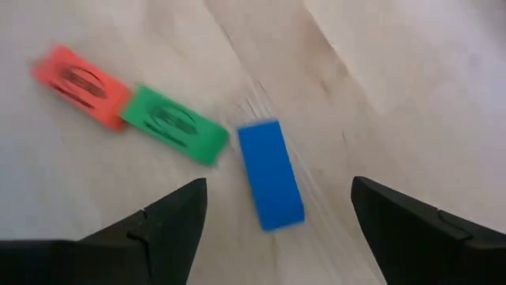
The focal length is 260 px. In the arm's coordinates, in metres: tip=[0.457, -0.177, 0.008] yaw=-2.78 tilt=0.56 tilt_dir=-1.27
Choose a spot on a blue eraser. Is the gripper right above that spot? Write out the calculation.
Blue eraser: at (274, 190)
Spot straight below the gripper: (277, 188)
Gap right in the image ≈ -0.002 m
Gap up in the image ≈ -0.002 m
Image right, in the arm's axes = (cos(yaw), sin(yaw)) = (cos(-2.78), sin(-2.78)) = (-0.935, -0.354)
Image up, in the arm's axes = (-sin(yaw), cos(yaw)) = (0.354, -0.935)
Move = gap right × image right + gap up × image up = -0.002 × (-0.935, -0.354) + (-0.002) × (0.354, -0.935) = (0.001, 0.003) m
Target = tip + move = (0.457, -0.177) + (0.001, 0.003) = (0.458, -0.174) m
Distance to move = √(0.001² + 0.003²) = 0.003 m
Lined up (within 0.02 m)? 0.003 < 0.02, so yes
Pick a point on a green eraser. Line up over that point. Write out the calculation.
Green eraser: at (195, 135)
Spot straight below the gripper: (277, 188)
Gap right in the image ≈ -0.039 m
Gap up in the image ≈ 0.024 m
Image right, in the arm's axes = (cos(yaw), sin(yaw)) = (cos(-2.78), sin(-2.78)) = (-0.935, -0.354)
Image up, in the arm's axes = (-sin(yaw), cos(yaw)) = (0.354, -0.935)
Move = gap right × image right + gap up × image up = -0.039 × (-0.935, -0.354) + 0.024 × (0.354, -0.935) = (0.045, -0.009) m
Target = tip + move = (0.457, -0.177) + (0.045, -0.009) = (0.502, -0.186) m
Distance to move = √(0.045² + (-0.009)²) = 0.046 m
Lined up before moving (within 0.02 m)? 0.046 ≥ 0.02, so no
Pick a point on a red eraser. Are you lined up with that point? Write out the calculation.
Red eraser: at (93, 91)
Spot straight below the gripper: (277, 188)
Gap right in the image ≈ -0.087 m
Gap up in the image ≈ 0.045 m
Image right, in the arm's axes = (cos(yaw), sin(yaw)) = (cos(-2.78), sin(-2.78)) = (-0.935, -0.354)
Image up, in the arm's axes = (-sin(yaw), cos(yaw)) = (0.354, -0.935)
Move = gap right × image right + gap up × image up = -0.087 × (-0.935, -0.354) + 0.045 × (0.354, -0.935) = (0.097, -0.011) m
Target = tip + move = (0.457, -0.177) + (0.097, -0.011) = (0.554, -0.188) m
Distance to move = √(0.097² + (-0.011)²) = 0.098 m
Lined up (within 0.02 m)? 0.098 ≥ 0.02, so no
